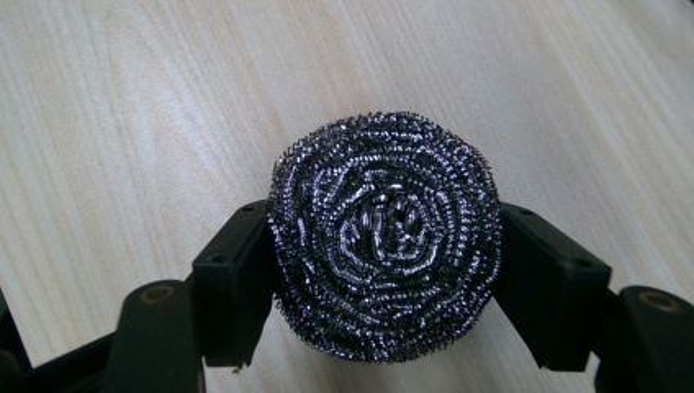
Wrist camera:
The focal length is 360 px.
Q1. how wide is the round steel-wool scouring ball, more than 10 centimetres? Answer in JSON.
A1. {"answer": false}

